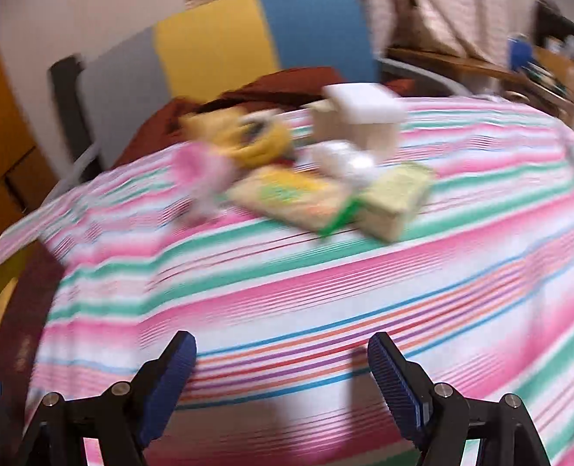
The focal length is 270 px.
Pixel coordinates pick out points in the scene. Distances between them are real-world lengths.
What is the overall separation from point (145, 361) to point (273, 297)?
95 millimetres

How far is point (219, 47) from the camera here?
28.85 inches

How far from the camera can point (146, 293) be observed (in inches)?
7.36

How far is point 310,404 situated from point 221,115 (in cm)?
33.2

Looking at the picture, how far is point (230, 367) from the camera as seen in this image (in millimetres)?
128

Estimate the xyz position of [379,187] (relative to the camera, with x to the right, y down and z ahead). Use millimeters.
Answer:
(63, -32, 175)

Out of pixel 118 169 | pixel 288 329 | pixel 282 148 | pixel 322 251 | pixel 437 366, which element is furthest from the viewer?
pixel 118 169

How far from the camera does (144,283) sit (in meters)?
0.196

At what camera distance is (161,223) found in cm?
25.0

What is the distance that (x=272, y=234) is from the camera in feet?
0.658

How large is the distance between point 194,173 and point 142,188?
172 mm

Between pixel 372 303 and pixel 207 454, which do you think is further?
pixel 372 303

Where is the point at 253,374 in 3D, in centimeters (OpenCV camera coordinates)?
(-1.7, 7.2, 12.4)

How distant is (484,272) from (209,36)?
3.223 ft

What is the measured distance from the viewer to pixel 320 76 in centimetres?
50.5

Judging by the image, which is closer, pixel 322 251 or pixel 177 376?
pixel 177 376

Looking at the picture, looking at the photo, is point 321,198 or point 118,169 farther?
point 118,169

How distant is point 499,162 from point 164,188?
0.404 metres

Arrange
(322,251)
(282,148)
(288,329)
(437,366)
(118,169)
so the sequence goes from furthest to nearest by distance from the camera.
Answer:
(118,169), (282,148), (322,251), (288,329), (437,366)

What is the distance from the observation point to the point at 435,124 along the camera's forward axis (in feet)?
1.028

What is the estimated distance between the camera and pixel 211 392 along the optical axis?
118 mm

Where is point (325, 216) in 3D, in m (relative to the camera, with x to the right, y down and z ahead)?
(0.026, -0.011, 0.183)

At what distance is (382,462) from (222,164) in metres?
0.234
